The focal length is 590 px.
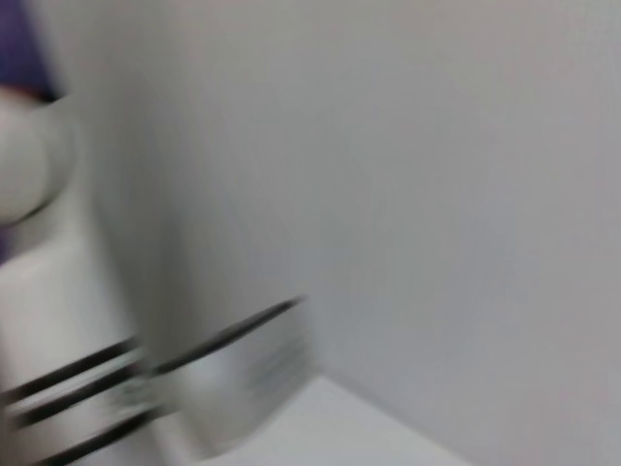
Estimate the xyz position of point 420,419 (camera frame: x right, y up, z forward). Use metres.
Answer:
(0.118, -0.212, 0.676)

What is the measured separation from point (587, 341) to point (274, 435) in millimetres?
379

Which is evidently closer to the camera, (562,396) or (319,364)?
(562,396)

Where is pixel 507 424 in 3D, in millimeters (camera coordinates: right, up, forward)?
(181, -180, 562)

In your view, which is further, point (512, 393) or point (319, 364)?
point (319, 364)

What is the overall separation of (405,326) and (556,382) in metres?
0.20

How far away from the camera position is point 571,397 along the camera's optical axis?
0.49 metres

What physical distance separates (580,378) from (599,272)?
0.319 ft

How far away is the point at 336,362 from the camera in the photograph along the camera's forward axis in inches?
31.80

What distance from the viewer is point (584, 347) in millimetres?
465

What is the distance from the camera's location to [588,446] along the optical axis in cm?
48.7

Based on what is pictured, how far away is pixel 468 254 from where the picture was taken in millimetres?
549

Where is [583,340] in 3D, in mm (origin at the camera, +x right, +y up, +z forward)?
(208, -83, 464)

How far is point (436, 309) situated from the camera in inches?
24.08

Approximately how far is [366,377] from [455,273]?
9.68 inches

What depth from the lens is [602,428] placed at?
0.47m

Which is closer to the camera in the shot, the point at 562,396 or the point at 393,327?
the point at 562,396

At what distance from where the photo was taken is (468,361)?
0.59 meters

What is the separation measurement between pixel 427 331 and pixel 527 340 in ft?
0.44

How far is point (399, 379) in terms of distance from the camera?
69.7 cm

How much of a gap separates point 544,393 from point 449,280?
133 mm
